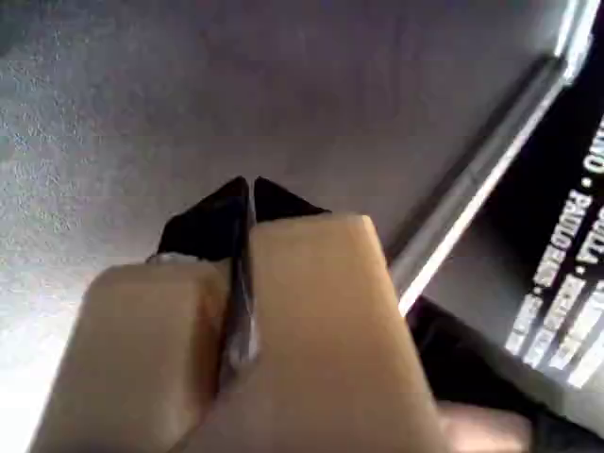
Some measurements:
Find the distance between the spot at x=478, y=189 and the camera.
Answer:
42.0 cm
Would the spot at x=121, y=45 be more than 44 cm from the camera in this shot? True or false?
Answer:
false
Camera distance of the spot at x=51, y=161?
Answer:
19.7 cm
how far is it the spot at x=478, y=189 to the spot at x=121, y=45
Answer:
32.2 cm
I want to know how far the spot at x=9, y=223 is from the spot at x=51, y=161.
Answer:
3.1 cm
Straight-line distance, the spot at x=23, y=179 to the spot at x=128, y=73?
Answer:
6.1 cm
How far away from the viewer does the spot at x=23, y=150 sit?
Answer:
18.8 cm
